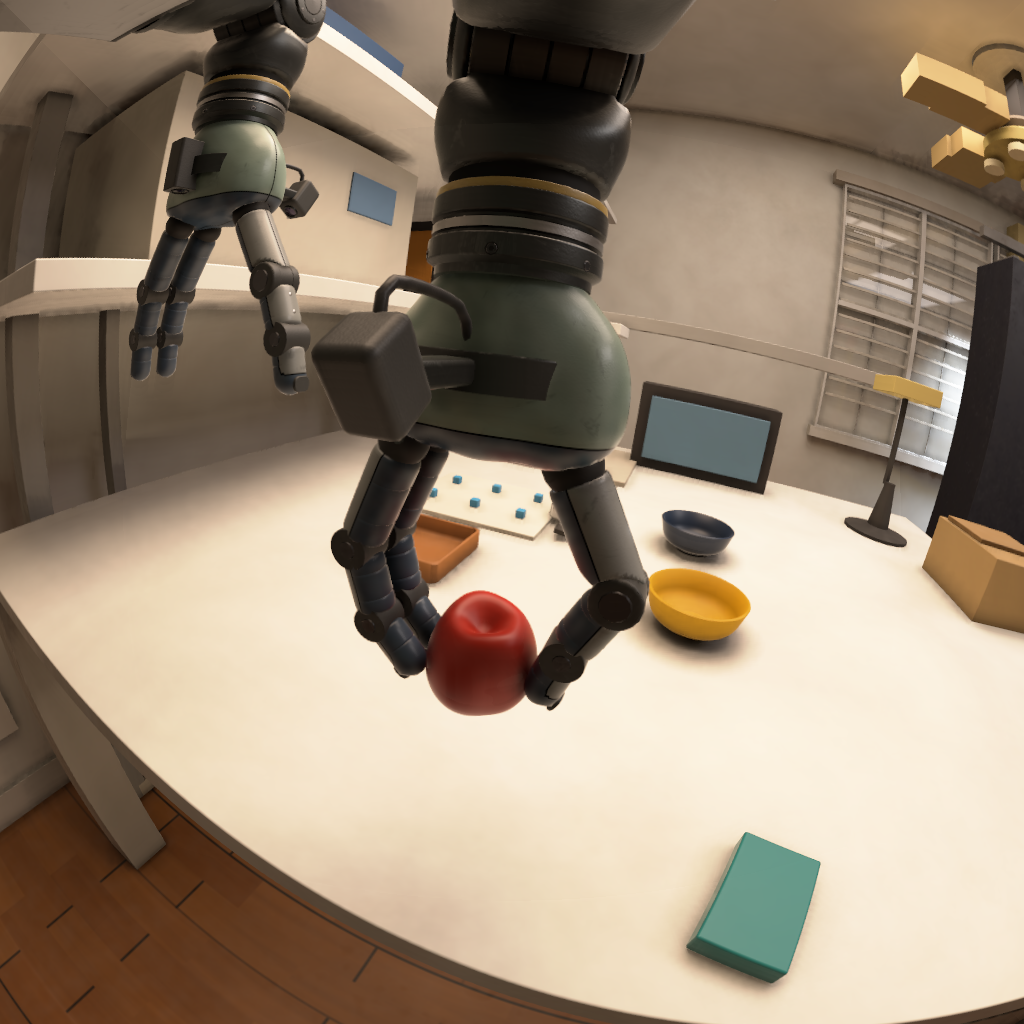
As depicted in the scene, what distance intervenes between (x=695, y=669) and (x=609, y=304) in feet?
8.93

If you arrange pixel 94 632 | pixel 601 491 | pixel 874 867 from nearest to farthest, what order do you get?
pixel 601 491 → pixel 874 867 → pixel 94 632

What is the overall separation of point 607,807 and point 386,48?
145.8 centimetres

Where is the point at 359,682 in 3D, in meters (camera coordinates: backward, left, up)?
(-0.380, 0.126, -0.141)

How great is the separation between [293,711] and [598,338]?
0.34 m

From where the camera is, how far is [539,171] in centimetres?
12.1

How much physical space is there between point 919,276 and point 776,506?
237.0cm

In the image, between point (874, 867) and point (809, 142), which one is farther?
point (809, 142)

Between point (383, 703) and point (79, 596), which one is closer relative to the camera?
point (383, 703)

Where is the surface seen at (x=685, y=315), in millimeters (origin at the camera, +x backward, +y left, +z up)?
(-2615, -1014, 1148)

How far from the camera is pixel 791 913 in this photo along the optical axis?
0.604ft

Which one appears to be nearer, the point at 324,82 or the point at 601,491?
the point at 601,491

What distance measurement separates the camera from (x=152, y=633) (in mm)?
374

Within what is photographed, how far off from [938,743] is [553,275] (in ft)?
1.80

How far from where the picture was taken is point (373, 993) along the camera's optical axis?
54.5cm

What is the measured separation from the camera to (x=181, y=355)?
0.95m

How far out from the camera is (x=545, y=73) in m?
0.12

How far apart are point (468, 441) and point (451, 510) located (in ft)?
2.03

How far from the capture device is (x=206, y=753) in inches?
10.69

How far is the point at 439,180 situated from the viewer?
3.469ft

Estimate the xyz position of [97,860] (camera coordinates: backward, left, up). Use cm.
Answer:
(-59.2, 87.8, -73.8)

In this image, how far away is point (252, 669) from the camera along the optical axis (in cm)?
36.6

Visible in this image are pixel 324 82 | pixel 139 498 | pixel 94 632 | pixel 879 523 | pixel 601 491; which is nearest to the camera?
pixel 601 491
